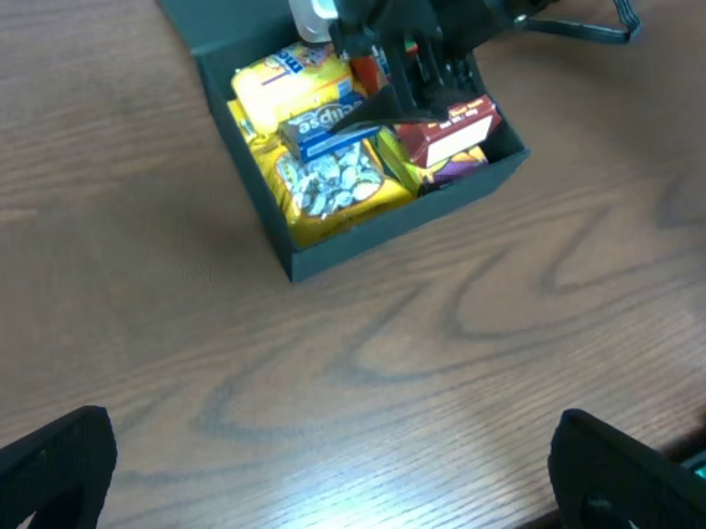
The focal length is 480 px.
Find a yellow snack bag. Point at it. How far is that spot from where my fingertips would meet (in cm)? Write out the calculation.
Where the fingertips would meet: at (324, 434), depth ≈ 9.5 cm
Yellow snack bag: at (300, 80), depth ≈ 37.8 cm
Ahead = object depth - fingertip depth = 37.8 - 9.5 = 28.3 cm
Right of the fingertips ≈ -2.2 cm
Down from the fingertips ≈ -18.1 cm
Total distance = √(ahead² + right² + down²) = √(28.3² + (-2.2)² + (-18.1)²) = 33.7 cm
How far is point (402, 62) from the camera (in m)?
0.276
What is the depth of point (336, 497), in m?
0.359
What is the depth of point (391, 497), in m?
0.362
